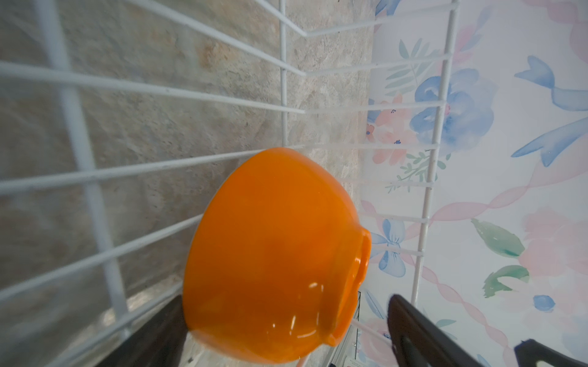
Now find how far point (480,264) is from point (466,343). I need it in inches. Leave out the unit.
7.2

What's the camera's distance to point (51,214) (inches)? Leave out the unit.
2.9

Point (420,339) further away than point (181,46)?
no

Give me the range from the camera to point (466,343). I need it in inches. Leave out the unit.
18.1

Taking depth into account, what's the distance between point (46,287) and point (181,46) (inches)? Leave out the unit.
4.3

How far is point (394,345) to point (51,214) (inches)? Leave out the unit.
5.6

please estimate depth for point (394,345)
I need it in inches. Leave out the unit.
3.5

